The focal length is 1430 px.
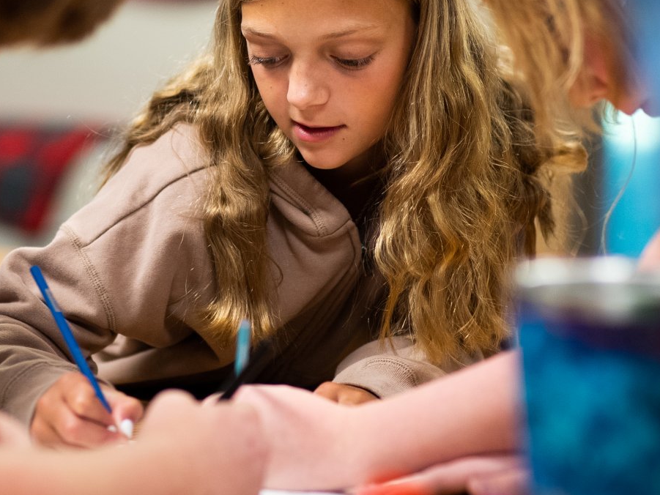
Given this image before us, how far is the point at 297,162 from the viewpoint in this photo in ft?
4.85

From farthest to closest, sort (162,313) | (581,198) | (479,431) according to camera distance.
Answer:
(581,198) > (162,313) > (479,431)

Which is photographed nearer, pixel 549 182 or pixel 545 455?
pixel 545 455

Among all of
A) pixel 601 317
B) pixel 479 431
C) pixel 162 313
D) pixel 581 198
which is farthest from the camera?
pixel 581 198

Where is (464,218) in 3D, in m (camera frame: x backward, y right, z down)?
(-1.45, 0.13, -0.03)

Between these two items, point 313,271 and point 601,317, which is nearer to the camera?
point 601,317

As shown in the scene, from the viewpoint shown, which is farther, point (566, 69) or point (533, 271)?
point (566, 69)

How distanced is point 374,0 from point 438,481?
612mm

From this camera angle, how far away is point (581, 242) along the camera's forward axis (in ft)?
7.75

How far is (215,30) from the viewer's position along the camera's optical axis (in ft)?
4.99

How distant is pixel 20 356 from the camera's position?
1249 mm

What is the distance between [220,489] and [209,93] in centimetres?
74

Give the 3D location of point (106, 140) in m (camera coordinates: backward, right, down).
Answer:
(-3.97, -0.63, -0.30)

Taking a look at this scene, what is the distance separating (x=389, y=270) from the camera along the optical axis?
4.69 feet

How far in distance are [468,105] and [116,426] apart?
1.88 ft

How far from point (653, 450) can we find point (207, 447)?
28 cm

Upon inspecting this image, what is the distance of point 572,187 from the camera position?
2.11 metres

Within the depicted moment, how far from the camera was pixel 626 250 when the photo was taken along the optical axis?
97.7 inches

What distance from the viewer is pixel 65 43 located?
89cm

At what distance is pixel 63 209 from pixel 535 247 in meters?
2.60

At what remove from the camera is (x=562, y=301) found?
67 cm

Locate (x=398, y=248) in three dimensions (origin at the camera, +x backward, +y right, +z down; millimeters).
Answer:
(-1420, 67, 1)

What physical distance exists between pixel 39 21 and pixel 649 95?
0.35 m
